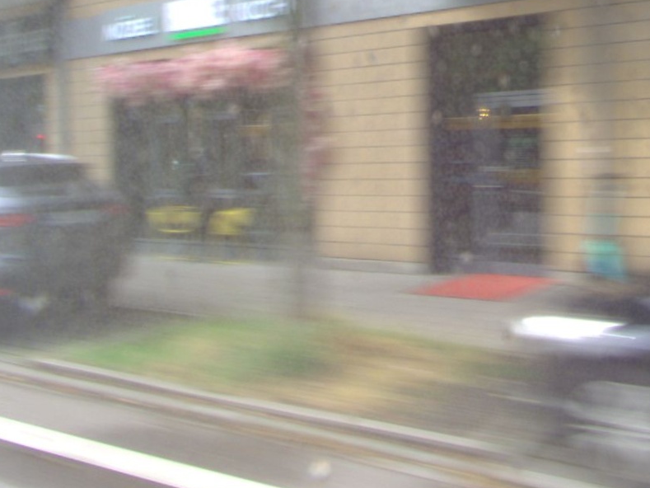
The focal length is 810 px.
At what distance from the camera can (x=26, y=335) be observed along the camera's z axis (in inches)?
317

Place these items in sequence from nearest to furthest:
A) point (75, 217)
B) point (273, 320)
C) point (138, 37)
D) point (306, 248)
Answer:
point (306, 248) < point (273, 320) < point (75, 217) < point (138, 37)

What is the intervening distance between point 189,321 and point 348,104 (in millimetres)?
3941

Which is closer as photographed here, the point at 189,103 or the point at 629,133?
the point at 629,133

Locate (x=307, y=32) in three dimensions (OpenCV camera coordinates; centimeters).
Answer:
(-12, -150, 597)

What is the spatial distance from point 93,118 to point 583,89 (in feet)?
28.5

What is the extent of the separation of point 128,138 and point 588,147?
27.3 feet

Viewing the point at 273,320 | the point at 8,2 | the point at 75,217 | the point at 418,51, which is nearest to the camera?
the point at 273,320

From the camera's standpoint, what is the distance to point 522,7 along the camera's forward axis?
8882 millimetres

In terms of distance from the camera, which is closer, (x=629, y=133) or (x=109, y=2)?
(x=629, y=133)

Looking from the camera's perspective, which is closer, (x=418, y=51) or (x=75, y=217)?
(x=75, y=217)

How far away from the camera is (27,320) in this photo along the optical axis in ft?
28.6

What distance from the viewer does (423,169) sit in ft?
33.0

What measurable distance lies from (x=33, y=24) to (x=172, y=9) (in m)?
3.54

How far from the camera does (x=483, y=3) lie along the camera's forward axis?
9.20 m

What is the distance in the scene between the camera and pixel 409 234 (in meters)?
10.2

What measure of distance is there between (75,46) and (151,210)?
2.93m

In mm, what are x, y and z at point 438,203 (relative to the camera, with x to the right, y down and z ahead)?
(1471, -496, 10281)

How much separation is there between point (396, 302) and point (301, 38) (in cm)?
326

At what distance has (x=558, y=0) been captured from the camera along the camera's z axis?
8.59m

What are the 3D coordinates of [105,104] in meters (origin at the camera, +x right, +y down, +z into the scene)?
(-3.58, -2.24, 13.88)

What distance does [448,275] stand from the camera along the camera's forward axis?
994cm

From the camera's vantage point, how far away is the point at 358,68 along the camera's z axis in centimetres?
1044
